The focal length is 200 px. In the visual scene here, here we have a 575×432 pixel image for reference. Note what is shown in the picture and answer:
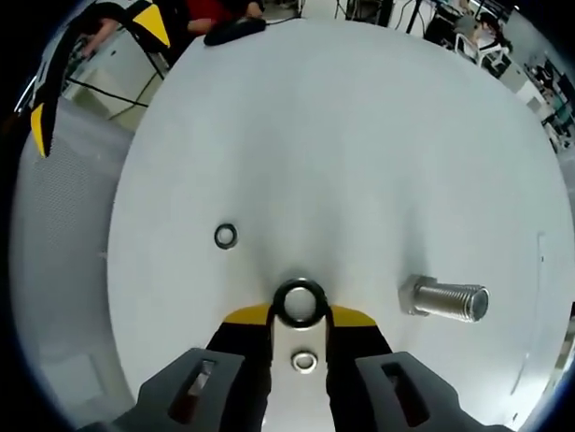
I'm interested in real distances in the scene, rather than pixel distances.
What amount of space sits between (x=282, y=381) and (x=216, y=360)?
87mm

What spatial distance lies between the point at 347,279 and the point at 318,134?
0.115 metres

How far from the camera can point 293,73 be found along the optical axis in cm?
18.0

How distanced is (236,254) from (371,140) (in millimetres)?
140

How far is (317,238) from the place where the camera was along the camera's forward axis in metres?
0.132

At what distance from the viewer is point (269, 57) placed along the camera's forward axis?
0.639 ft

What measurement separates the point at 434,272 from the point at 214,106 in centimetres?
25.3

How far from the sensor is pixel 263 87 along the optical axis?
176 millimetres

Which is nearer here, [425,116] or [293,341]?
[293,341]

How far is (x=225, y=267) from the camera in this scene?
132 mm

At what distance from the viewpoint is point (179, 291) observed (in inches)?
5.11

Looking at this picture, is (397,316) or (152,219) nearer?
(397,316)

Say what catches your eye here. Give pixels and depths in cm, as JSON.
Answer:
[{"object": "upright bolt", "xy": [444, 302], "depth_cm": 7.2}, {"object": "washer", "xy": [300, 285], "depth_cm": 12.2}]

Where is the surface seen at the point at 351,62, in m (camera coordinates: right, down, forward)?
(0.078, -0.192, 0.183)

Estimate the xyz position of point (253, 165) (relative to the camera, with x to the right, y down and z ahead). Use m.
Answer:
(-0.027, -0.040, 0.151)

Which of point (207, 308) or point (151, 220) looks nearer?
point (207, 308)

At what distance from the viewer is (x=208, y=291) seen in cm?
12.8

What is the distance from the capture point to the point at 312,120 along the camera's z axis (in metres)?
0.159
